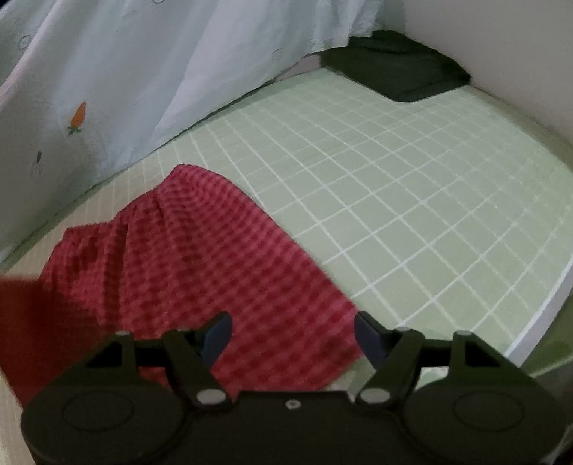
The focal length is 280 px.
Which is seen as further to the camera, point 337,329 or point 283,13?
point 283,13

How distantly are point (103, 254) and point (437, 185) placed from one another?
453mm

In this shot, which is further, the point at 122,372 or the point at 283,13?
the point at 283,13

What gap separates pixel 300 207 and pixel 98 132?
0.415m

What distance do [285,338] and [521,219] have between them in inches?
11.81

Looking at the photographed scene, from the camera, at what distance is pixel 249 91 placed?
0.529m

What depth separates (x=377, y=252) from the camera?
0.266 meters

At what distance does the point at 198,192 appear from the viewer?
0.373 meters

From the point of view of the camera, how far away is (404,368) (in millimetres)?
64

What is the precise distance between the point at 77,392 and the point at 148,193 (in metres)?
0.401

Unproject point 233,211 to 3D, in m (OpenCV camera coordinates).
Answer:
(-0.063, -0.025, 0.332)

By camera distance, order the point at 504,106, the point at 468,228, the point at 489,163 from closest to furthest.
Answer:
the point at 468,228, the point at 489,163, the point at 504,106

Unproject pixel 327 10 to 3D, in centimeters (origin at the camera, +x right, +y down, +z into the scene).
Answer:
(8.0, -47.3, 45.3)

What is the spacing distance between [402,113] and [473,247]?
27.6cm

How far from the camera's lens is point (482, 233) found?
24.9 cm

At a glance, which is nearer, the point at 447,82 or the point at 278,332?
the point at 278,332

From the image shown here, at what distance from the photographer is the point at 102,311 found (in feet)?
0.913

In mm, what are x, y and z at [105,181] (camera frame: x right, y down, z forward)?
(-376, -110, 488)

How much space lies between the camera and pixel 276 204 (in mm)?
336

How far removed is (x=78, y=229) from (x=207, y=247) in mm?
275

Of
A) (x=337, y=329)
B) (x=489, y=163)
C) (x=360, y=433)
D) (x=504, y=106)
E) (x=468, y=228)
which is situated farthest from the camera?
(x=504, y=106)

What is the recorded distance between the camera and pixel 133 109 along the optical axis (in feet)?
1.408

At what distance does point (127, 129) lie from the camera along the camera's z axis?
1.466 feet
